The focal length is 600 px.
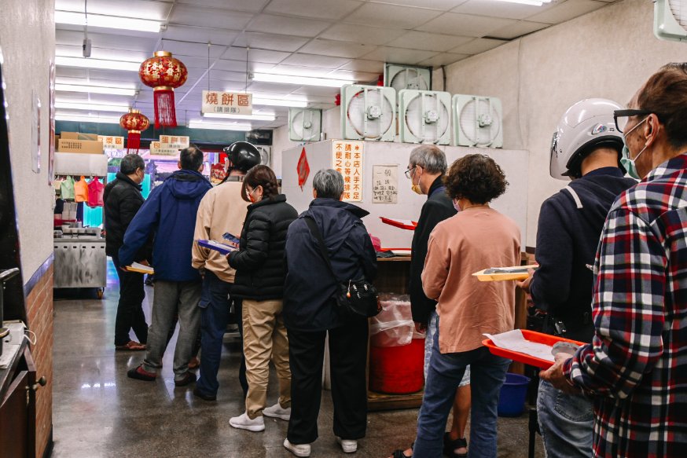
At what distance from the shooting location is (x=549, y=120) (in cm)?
633

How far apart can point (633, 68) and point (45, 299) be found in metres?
4.92

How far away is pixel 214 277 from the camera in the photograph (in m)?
4.27

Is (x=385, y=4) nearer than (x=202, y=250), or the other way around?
(x=202, y=250)

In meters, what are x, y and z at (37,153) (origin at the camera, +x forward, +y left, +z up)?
(2.75, 1.40, 0.34)

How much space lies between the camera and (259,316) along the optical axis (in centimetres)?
371

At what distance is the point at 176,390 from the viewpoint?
4.55 metres

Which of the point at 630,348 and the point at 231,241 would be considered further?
the point at 231,241

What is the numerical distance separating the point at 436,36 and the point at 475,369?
16.9ft

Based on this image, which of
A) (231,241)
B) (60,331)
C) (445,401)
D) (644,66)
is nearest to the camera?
(445,401)

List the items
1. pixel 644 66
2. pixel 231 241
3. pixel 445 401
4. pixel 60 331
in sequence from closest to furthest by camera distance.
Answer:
pixel 445 401 → pixel 231 241 → pixel 644 66 → pixel 60 331

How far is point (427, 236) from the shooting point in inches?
129

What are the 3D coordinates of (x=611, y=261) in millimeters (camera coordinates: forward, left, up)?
(1289, -576, -69)

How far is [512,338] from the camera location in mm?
1898

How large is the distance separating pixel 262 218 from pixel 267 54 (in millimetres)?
5210

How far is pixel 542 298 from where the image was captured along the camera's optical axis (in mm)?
2008

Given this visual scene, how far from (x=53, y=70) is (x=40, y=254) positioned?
1.33m

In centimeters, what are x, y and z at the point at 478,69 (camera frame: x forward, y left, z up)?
(775, -174, 206)

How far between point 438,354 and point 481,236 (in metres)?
0.59

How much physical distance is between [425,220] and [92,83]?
906 centimetres

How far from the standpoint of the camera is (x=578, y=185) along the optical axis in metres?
2.06

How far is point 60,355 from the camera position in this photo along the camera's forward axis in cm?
549

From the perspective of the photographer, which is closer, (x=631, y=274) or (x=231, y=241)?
(x=631, y=274)
